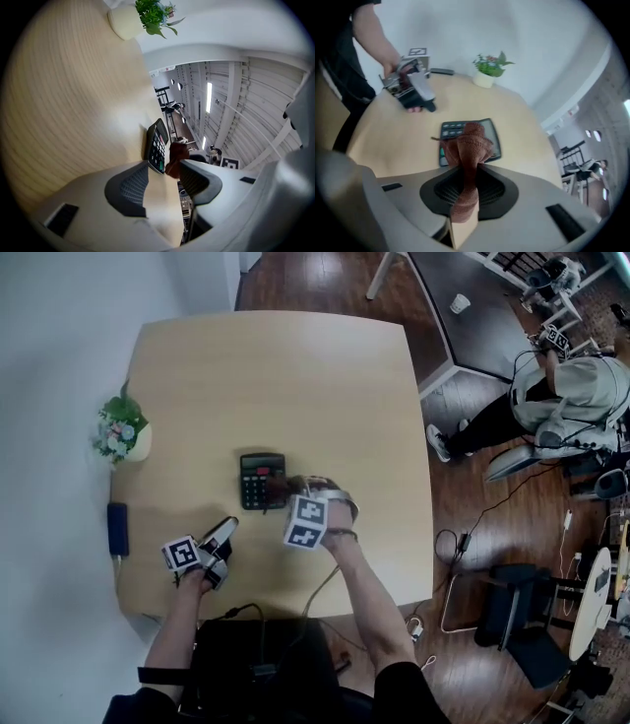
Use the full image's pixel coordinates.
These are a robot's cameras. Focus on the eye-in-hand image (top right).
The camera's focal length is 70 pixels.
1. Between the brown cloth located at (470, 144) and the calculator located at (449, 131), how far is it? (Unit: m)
0.094
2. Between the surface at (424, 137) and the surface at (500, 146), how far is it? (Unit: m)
0.186
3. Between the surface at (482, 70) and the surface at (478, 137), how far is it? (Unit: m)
0.404
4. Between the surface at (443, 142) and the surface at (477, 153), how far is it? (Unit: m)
0.094
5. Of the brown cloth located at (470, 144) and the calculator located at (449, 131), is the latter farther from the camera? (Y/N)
Y
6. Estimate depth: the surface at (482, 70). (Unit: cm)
34.8
